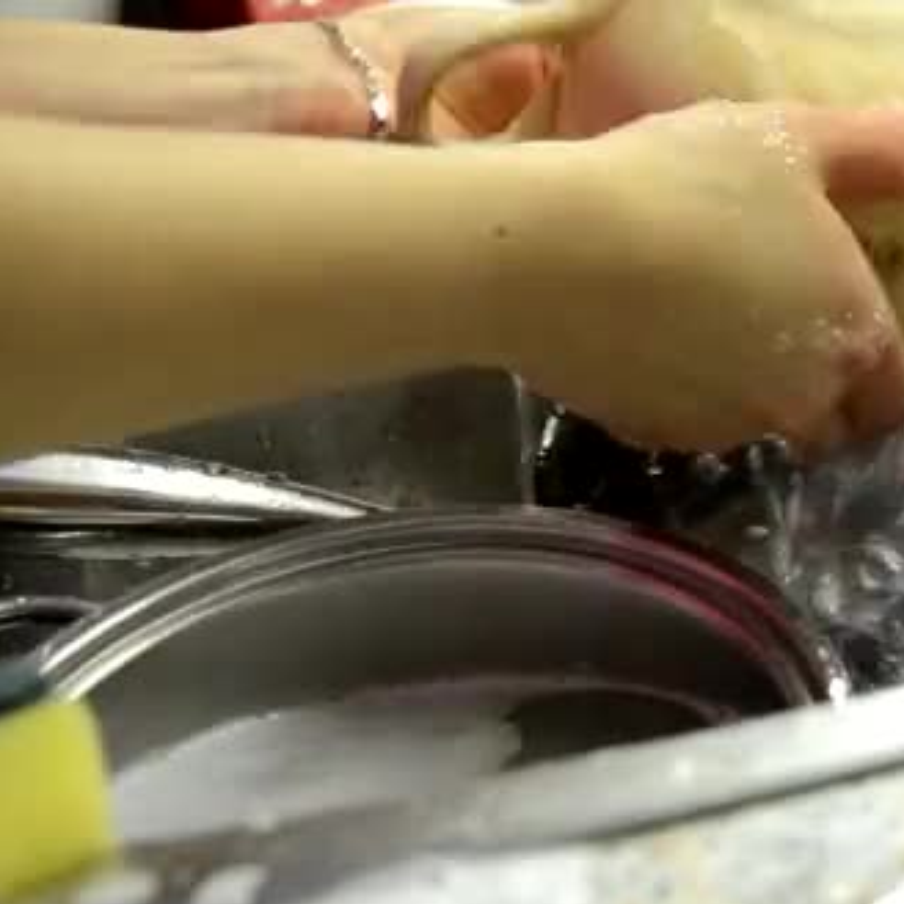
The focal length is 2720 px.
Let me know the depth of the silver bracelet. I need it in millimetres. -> about 963 mm
